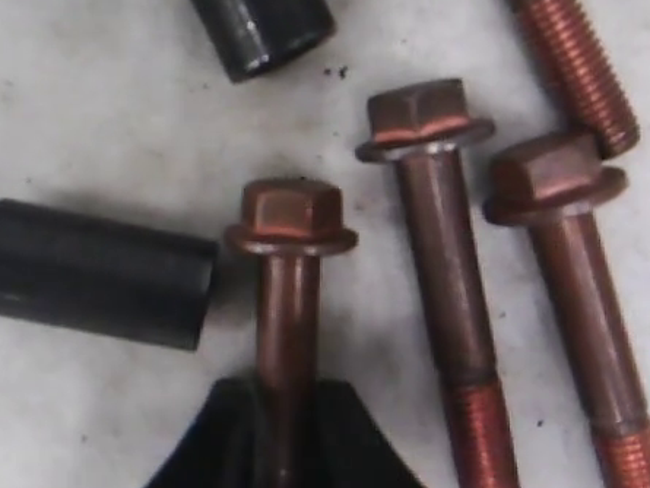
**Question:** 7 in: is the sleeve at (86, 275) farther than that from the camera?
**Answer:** Nope.

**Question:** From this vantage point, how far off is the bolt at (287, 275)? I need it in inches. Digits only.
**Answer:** 4.1

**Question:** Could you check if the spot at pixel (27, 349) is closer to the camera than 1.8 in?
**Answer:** Nope.

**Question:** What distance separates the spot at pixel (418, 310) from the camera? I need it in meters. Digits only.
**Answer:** 0.121

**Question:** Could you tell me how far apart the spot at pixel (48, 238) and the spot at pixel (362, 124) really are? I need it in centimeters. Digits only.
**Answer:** 5.1

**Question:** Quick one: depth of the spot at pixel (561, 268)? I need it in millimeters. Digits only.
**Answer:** 111

